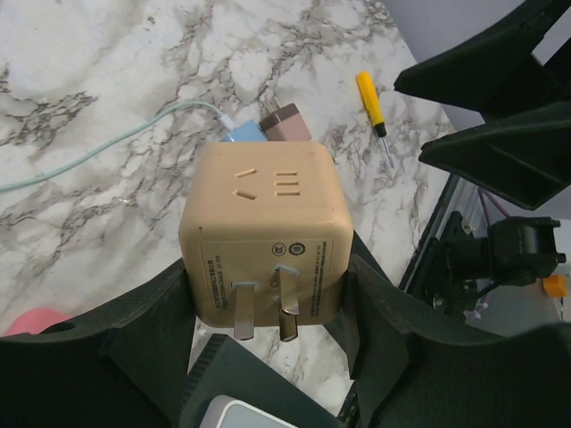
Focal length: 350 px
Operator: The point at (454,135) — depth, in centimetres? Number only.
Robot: 19.4
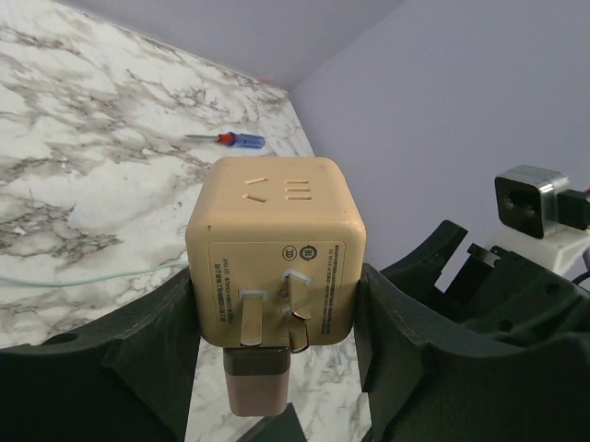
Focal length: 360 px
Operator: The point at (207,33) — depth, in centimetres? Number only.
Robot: 62.6
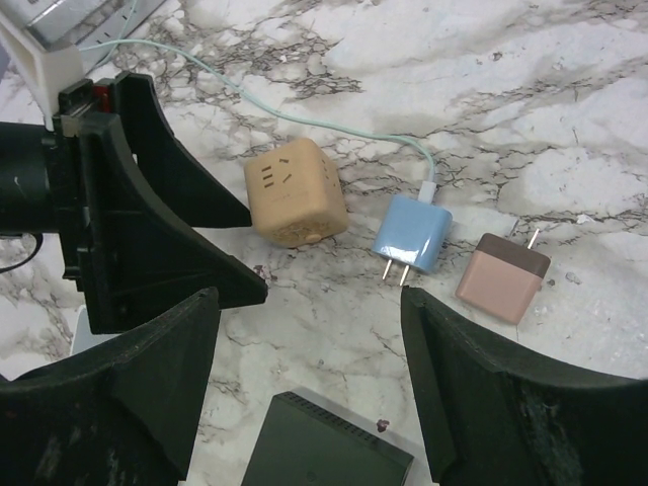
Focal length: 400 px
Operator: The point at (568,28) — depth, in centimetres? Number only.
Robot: 27.3
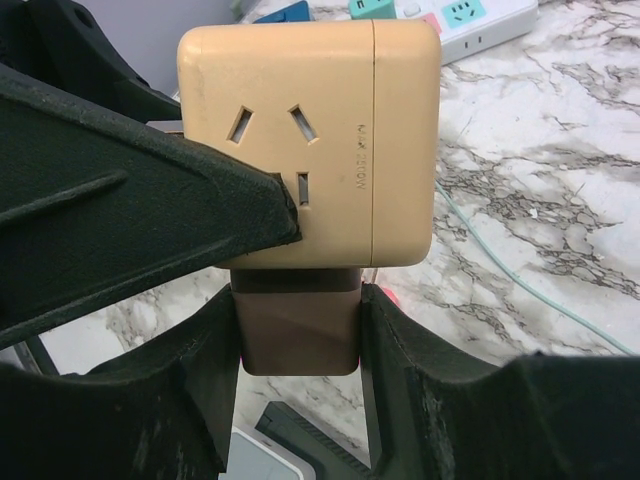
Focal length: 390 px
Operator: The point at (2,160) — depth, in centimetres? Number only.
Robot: 7.7
